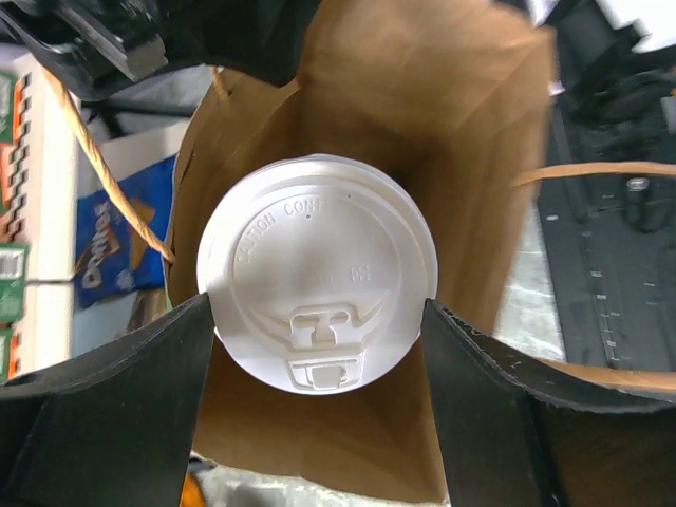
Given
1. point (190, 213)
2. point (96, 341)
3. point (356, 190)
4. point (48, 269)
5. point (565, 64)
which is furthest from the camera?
point (96, 341)

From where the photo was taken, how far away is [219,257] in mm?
135

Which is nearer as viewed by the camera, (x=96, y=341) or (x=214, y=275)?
(x=214, y=275)

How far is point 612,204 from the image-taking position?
14.39 inches

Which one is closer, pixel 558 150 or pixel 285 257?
pixel 285 257

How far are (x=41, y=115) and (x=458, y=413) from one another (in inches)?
18.19

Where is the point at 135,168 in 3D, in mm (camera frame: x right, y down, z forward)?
(-300, -131, 614)

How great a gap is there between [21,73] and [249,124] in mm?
363

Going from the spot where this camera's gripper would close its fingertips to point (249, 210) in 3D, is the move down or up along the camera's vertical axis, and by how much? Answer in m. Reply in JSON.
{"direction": "up", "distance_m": 0.032}

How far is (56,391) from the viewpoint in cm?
6.4

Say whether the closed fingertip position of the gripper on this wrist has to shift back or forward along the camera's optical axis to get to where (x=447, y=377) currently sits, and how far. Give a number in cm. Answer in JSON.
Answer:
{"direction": "back", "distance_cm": 3.5}

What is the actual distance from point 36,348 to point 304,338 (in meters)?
0.35

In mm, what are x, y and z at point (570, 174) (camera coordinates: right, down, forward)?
(219, -76, 383)

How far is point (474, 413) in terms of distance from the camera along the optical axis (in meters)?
0.09

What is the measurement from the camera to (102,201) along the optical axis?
2.133 ft

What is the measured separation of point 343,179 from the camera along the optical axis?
0.13m

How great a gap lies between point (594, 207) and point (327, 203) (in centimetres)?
33.9

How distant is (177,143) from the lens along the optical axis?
1.949 ft

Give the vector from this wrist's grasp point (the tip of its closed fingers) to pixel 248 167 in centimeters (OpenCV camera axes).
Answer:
(-4.3, -6.8, 8.3)

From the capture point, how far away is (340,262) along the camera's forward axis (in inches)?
5.44

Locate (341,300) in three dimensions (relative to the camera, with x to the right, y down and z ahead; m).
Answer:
(0.002, 0.015, 0.142)

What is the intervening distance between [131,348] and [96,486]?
28mm

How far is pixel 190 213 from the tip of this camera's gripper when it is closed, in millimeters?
74

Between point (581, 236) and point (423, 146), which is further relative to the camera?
point (581, 236)

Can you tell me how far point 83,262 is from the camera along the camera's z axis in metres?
0.63

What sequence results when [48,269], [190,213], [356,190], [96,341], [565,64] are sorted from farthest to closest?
[96,341]
[48,269]
[565,64]
[190,213]
[356,190]

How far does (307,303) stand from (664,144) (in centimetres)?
37.1
